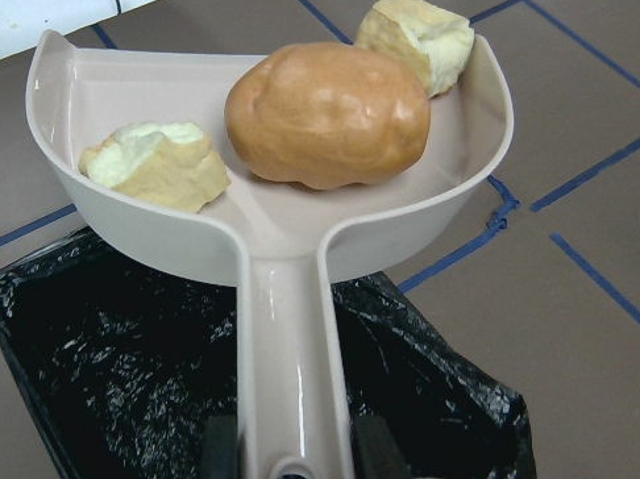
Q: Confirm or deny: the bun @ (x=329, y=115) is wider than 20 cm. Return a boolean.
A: false
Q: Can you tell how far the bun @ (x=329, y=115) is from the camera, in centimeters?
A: ~21.9 cm
